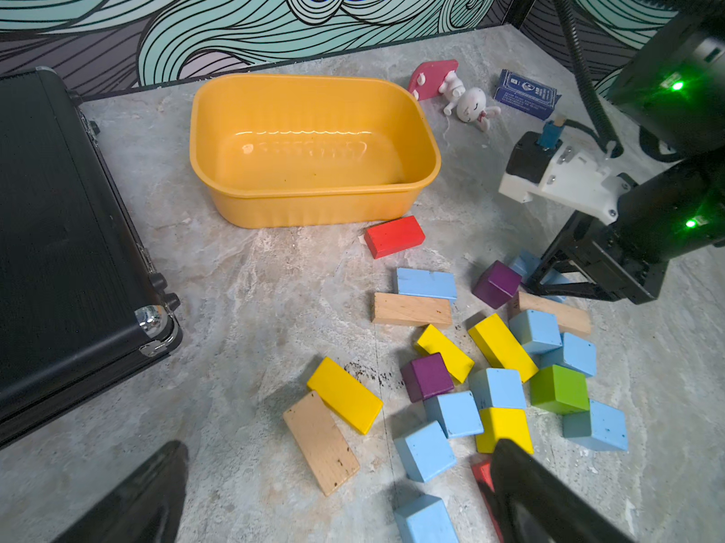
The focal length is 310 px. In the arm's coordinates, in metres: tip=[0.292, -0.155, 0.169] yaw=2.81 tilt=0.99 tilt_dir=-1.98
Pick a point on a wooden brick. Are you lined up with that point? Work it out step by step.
Wooden brick: at (321, 441)
Spot straight below the gripper: (316, 456)
Gap right in the picture ≈ 0.002 m
Gap up in the picture ≈ 0.008 m
Picture right, in the arm's axes = (cos(yaw), sin(yaw)) = (cos(2.81), sin(2.81)) = (-0.946, 0.326)
Picture up, in the arm's axes = (-sin(yaw), cos(yaw)) = (-0.326, -0.946)
Move = gap right × picture right + gap up × picture up = 0.002 × (-0.946, 0.326) + 0.008 × (-0.326, -0.946) = (-0.005, -0.007) m
Target = tip + move = (0.292, -0.155) + (-0.005, -0.007) = (0.287, -0.162) m
Distance to move = √((-0.005)² + (-0.007)²) = 0.009 m
Lined up (within 0.02 m)? 0.009 < 0.02, so yes
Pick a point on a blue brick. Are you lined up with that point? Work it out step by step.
Blue brick: at (426, 283)
Spot straight below the gripper: (316, 456)
Gap right in the picture ≈ 0.105 m
Gap up in the picture ≈ 0.142 m
Picture right, in the arm's axes = (cos(yaw), sin(yaw)) = (cos(2.81), sin(2.81)) = (-0.946, 0.326)
Picture up, in the arm's axes = (-sin(yaw), cos(yaw)) = (-0.326, -0.946)
Move = gap right × picture right + gap up × picture up = 0.105 × (-0.946, 0.326) + 0.142 × (-0.326, -0.946) = (-0.146, -0.100) m
Target = tip + move = (0.292, -0.155) + (-0.146, -0.100) = (0.146, -0.255) m
Distance to move = √((-0.146)² + (-0.100)²) = 0.177 m
Lined up (within 0.02 m)? 0.177 ≥ 0.02, so no
